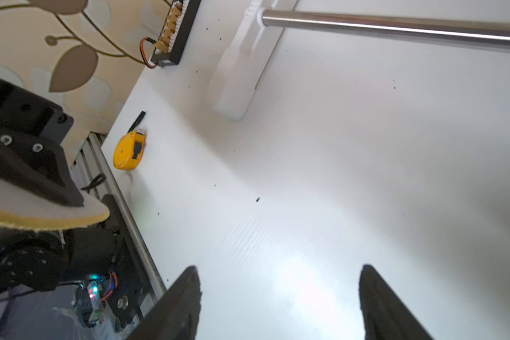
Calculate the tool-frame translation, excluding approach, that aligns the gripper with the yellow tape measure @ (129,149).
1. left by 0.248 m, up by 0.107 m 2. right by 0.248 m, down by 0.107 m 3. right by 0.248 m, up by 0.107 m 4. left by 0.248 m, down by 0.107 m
4. left by 0.248 m, down by 0.107 m
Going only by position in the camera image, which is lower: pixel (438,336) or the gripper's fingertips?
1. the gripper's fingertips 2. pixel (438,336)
2. pixel (438,336)
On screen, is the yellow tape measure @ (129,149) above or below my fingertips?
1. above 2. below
1. above
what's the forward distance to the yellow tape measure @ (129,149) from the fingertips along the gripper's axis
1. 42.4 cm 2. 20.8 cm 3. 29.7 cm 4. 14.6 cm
3. 29.7 cm
